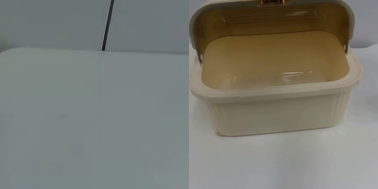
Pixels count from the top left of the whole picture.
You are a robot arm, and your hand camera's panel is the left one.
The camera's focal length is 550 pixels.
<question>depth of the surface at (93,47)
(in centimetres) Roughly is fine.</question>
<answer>69</answer>
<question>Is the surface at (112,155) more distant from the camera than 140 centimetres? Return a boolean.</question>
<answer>false</answer>
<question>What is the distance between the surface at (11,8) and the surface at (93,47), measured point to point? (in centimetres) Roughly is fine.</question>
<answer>11</answer>
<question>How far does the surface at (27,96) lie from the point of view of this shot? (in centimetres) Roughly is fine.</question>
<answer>63</answer>
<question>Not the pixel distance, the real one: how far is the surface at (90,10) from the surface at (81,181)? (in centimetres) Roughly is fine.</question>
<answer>20</answer>
